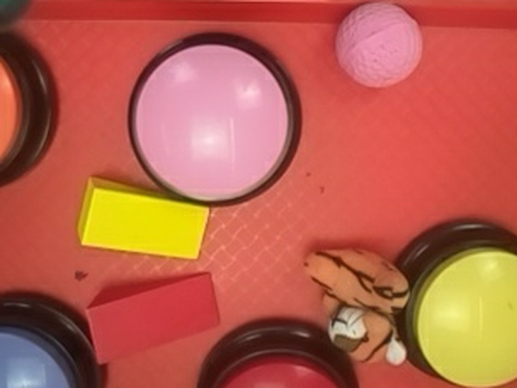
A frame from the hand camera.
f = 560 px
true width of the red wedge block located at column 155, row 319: 3.3 centimeters.
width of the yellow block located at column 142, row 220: 3.2 centimeters.
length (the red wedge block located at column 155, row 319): 6.7 centimeters.
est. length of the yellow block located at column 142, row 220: 6.3 centimeters.
